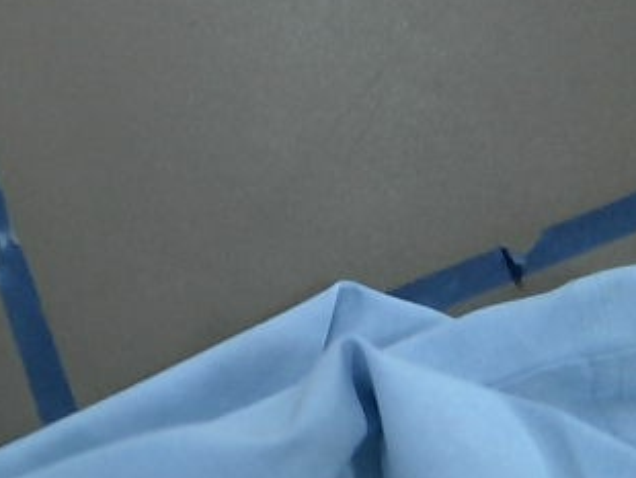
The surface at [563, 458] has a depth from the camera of 23.1 cm.
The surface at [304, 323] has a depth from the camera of 23.7 cm.
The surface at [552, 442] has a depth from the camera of 23.3 cm.
